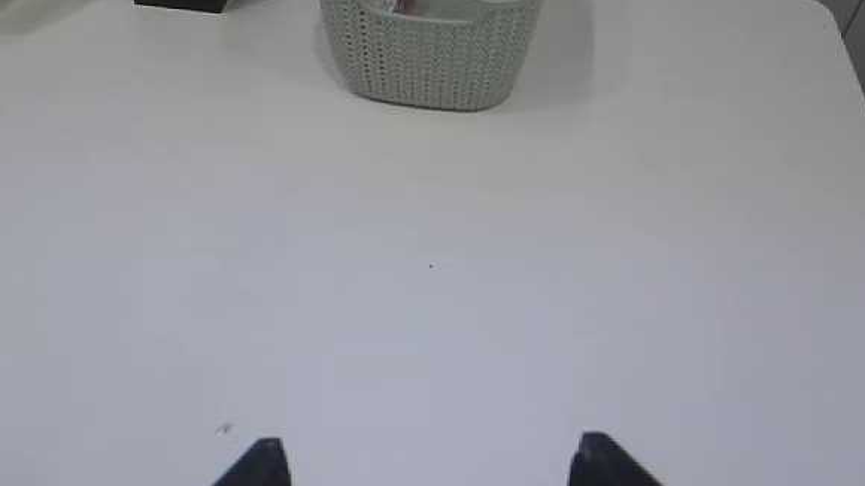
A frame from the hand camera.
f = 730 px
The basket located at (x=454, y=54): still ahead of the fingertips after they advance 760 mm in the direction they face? No.
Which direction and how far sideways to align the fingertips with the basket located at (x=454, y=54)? 0.026 m right.
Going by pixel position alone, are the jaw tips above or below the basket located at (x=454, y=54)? Below.
